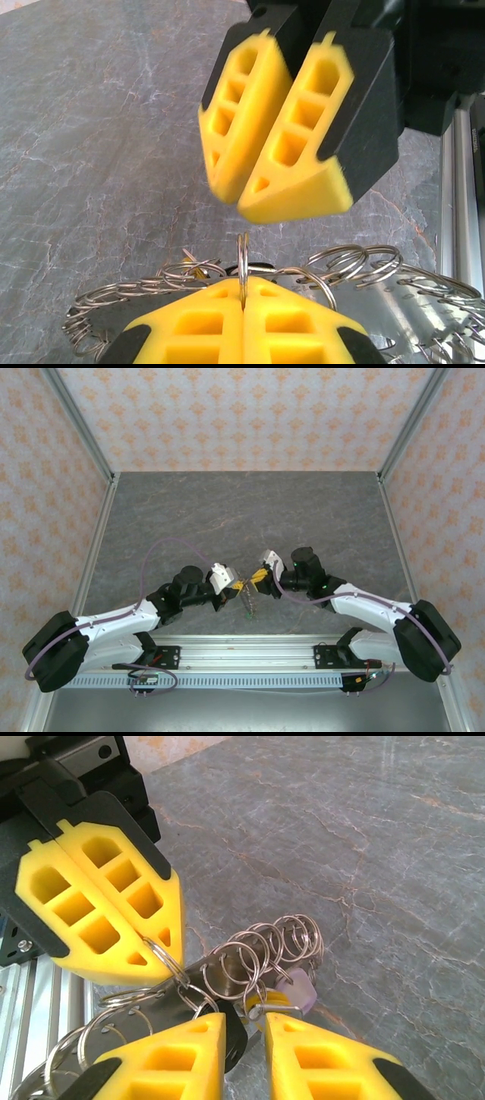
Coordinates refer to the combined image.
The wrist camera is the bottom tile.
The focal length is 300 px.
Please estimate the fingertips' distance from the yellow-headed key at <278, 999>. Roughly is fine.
Distance is 0.04 m.
